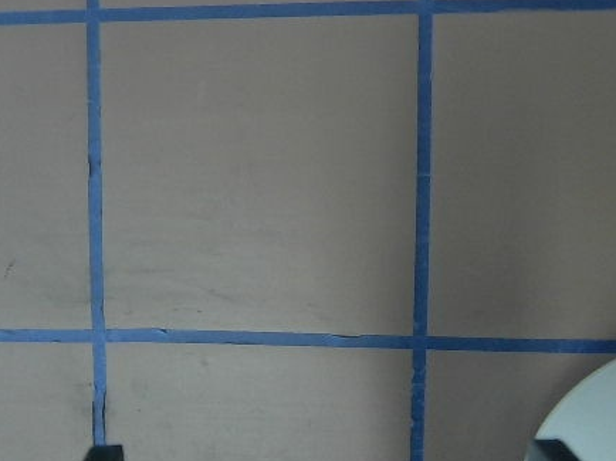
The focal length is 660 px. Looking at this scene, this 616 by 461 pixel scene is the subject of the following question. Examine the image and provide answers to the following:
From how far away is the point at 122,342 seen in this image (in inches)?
19.32

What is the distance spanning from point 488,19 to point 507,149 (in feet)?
0.299

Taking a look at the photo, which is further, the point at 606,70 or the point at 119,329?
the point at 119,329

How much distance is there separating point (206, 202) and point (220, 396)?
0.146 meters

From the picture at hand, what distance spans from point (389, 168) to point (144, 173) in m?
0.179

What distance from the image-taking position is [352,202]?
18.64 inches

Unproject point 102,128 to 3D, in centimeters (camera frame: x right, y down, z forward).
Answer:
(-15.2, -7.6, 47.8)

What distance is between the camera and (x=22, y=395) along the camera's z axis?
0.498 m

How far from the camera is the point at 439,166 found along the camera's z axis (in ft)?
1.537

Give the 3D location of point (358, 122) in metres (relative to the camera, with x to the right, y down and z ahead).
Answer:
(0.036, -0.077, 0.468)

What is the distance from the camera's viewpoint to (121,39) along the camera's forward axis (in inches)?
18.54

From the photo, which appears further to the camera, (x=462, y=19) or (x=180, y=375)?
(x=180, y=375)

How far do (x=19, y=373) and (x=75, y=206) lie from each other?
13.8 centimetres

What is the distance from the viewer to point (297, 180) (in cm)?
47.4

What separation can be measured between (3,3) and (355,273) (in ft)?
1.076

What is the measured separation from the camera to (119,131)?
477 mm

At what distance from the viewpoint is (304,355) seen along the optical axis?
1.591 feet

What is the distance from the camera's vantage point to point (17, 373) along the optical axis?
0.497m

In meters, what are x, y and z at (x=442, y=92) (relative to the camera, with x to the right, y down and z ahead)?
(0.094, -0.097, 0.464)

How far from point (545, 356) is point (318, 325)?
16.2 centimetres

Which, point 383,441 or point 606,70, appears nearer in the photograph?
point 606,70
